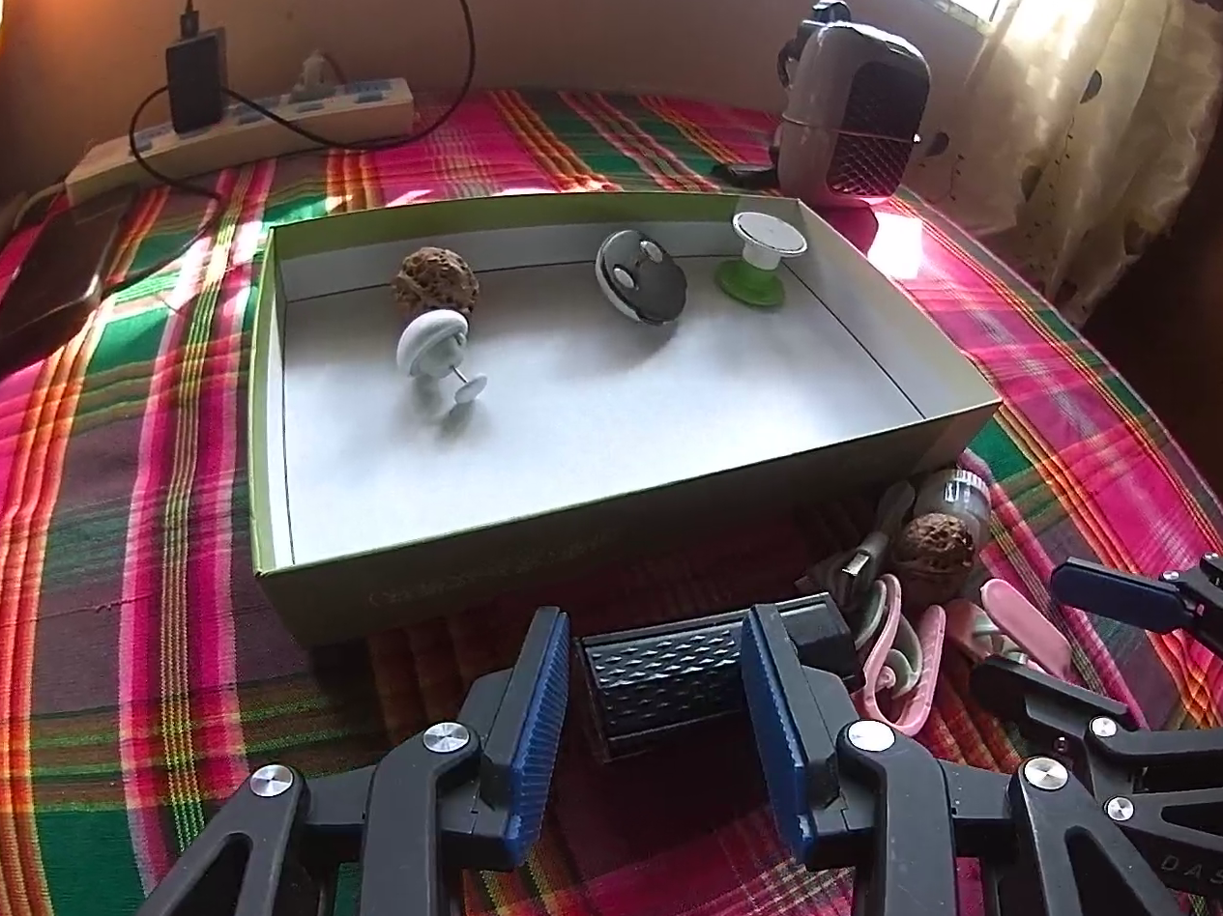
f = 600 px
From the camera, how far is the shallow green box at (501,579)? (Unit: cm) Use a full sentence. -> The shallow green box at (501,579) sits 13cm from the camera.
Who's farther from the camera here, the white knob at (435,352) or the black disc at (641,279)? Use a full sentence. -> Of the white knob at (435,352) and the black disc at (641,279), the more remote from the camera is the black disc.
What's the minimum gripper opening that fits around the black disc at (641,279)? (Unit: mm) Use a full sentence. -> A gripper closing on the black disc at (641,279) needs an opening of about 41mm.
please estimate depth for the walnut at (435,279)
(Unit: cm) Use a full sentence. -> The walnut at (435,279) sits 18cm from the camera.
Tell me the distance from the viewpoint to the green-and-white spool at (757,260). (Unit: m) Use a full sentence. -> Measured from the camera, the green-and-white spool at (757,260) is 0.25m away.
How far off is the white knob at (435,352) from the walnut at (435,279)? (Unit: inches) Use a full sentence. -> The distance separating the walnut at (435,279) and the white knob at (435,352) is roughly 1in.
